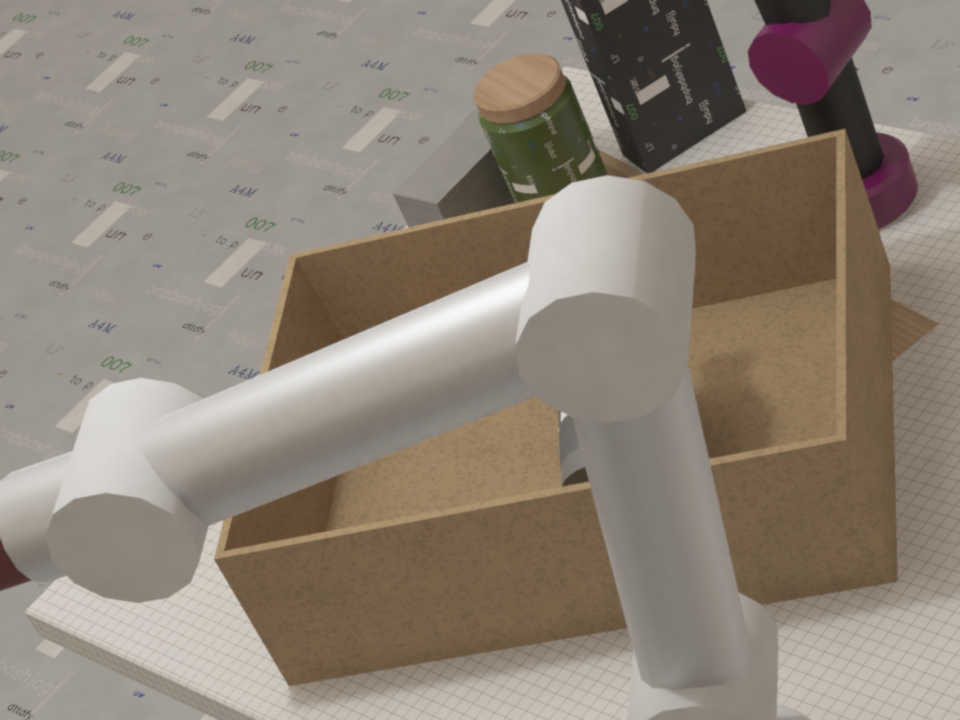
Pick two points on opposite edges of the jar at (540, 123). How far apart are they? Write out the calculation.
Physical size ~ 7.1 cm
Edge pixels: (490, 144), (580, 108)
Apparent size = sqrt((580 - 490)**2 + (144 - 108)**2) = 97 px
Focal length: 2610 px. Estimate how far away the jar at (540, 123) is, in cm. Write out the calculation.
Distance = focal length * physical size / apparent size = 2610 * 7.1 / 97 = 191.0 cm
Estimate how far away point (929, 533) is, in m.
1.587
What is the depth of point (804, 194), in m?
1.750
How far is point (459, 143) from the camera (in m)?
1.985
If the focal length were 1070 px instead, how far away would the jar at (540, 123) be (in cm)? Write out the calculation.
Distance = focal length * physical size / apparent size = 1070 * 7.1 / 97 = 78.3 cm
